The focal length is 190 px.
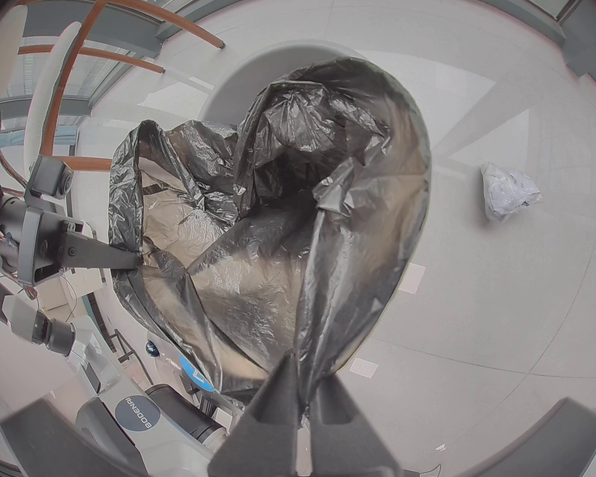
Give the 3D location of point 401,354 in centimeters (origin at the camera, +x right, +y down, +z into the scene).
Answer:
(25.0, 27.7, 37.3)

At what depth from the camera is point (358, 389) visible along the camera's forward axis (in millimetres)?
429

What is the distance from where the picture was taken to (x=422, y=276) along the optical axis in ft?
1.108

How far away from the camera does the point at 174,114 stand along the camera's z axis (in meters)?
0.526

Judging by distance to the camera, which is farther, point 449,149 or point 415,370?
point 415,370

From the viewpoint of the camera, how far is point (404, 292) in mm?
357

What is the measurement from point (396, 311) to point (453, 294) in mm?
129

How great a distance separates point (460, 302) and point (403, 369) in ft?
0.725

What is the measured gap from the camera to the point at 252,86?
0.634 feet

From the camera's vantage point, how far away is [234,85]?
0.183 m

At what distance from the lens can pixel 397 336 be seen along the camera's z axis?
1.224 feet

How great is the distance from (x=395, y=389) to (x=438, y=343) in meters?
0.188

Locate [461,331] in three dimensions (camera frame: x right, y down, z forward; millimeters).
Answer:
(369, 204, 312)

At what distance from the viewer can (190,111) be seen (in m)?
0.494

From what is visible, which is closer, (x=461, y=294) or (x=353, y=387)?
(x=461, y=294)

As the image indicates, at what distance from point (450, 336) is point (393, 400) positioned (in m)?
0.266

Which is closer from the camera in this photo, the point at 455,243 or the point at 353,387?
the point at 455,243

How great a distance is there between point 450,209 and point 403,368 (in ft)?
1.287

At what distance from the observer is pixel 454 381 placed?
1.057 ft

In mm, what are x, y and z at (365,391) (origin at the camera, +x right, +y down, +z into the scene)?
(193, 432, 422)

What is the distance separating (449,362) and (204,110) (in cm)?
67.2
